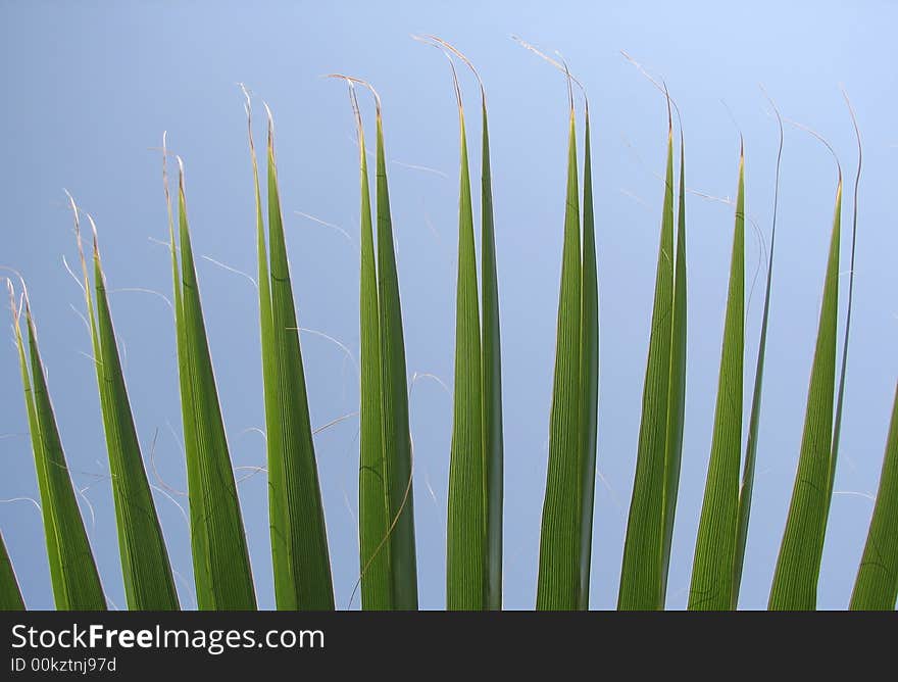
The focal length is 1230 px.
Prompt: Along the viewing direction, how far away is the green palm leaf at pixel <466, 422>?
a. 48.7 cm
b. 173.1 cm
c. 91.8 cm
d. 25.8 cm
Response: c

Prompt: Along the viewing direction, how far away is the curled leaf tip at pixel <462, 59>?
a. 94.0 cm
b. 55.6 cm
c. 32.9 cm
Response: a

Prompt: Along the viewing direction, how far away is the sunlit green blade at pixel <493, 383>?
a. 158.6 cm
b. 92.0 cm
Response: b

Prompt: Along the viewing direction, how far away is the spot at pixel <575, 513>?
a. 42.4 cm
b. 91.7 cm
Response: b

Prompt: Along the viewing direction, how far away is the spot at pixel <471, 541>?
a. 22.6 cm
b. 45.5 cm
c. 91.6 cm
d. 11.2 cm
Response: c

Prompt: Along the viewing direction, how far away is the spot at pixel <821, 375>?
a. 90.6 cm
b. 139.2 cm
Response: a

